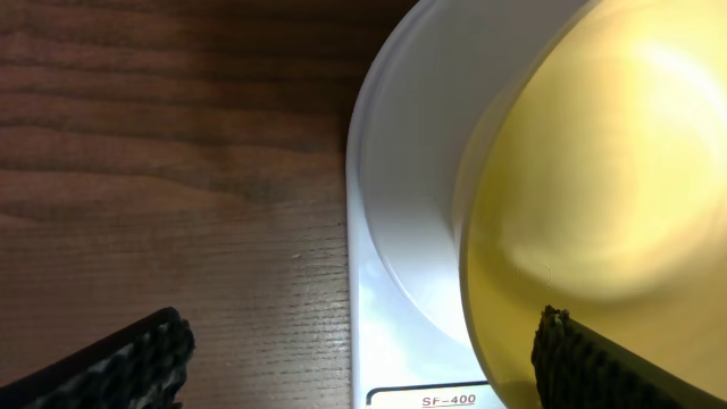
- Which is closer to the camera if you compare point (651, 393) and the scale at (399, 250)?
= point (651, 393)
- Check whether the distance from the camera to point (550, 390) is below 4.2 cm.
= no
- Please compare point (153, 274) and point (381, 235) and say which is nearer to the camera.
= point (381, 235)
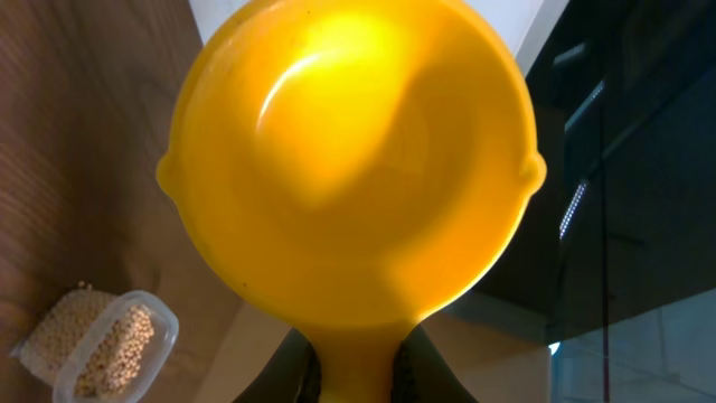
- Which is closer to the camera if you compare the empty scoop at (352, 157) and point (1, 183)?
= empty scoop at (352, 157)
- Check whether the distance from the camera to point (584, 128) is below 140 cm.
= no
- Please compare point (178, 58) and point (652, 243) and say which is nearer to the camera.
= point (178, 58)
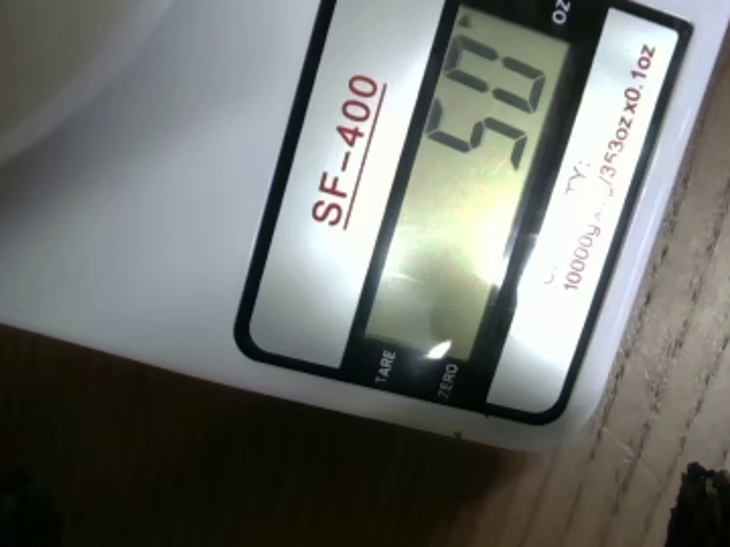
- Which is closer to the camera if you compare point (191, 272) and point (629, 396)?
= point (191, 272)
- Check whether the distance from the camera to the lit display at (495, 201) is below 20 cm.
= yes
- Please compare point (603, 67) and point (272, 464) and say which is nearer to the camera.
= point (603, 67)
